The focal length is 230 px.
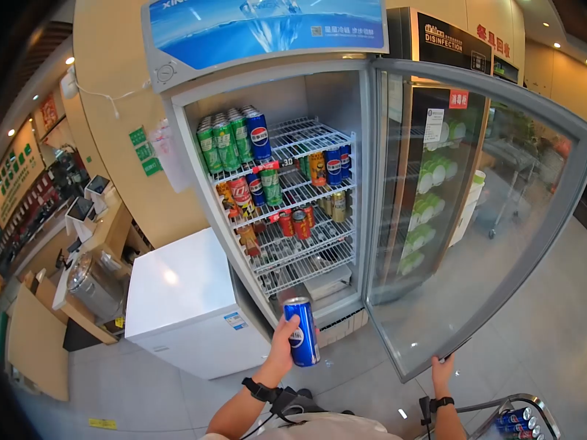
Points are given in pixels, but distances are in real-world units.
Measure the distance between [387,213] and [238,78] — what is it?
0.684 m

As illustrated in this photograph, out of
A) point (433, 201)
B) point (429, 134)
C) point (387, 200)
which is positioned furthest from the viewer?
point (433, 201)

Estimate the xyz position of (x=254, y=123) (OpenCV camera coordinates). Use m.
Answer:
(-0.119, -0.280, 0.611)

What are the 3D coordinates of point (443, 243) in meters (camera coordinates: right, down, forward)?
(0.931, 0.140, 1.179)

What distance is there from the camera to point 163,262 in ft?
3.503

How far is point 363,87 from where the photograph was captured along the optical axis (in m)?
0.559

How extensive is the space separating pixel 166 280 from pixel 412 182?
4.214 feet

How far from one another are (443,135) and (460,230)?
1.182 meters

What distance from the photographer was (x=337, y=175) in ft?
2.663

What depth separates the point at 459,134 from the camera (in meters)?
0.779

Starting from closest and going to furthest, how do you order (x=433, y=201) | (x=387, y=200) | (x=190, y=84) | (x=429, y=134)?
1. (x=190, y=84)
2. (x=429, y=134)
3. (x=387, y=200)
4. (x=433, y=201)

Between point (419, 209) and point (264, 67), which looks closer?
point (264, 67)

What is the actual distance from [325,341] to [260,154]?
1180mm

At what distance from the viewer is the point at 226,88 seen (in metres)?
0.474

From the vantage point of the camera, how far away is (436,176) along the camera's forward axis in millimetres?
900

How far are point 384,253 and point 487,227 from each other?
164.1cm

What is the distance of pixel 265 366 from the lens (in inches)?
14.25

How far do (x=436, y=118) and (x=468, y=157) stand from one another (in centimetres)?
44.3

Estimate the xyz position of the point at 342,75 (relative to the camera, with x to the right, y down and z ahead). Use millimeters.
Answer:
(146, -483, 624)

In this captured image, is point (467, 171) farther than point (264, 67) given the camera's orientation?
Yes

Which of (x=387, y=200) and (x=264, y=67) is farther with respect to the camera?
(x=387, y=200)

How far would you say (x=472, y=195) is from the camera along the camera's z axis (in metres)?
1.343

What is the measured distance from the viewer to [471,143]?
0.770 metres
